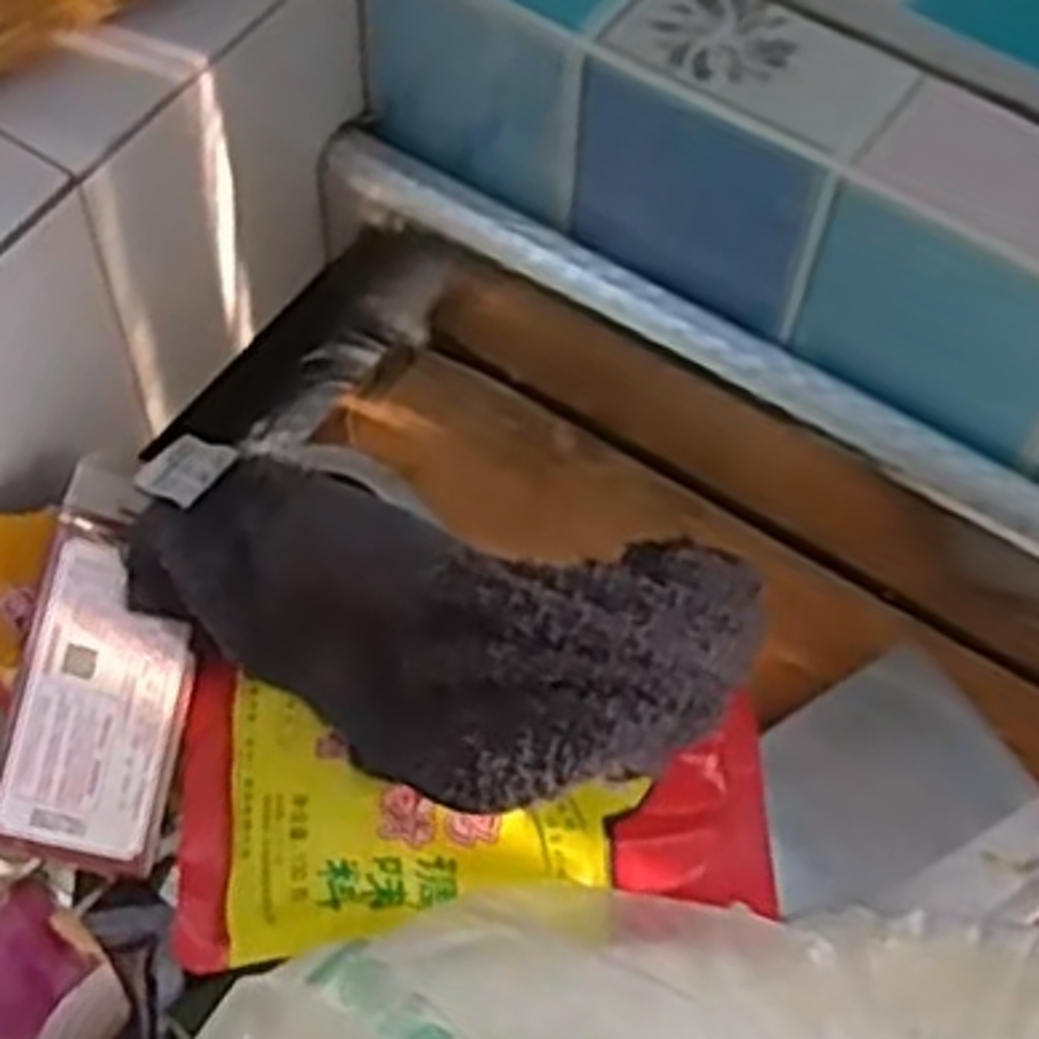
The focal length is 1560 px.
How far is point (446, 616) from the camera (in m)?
0.466
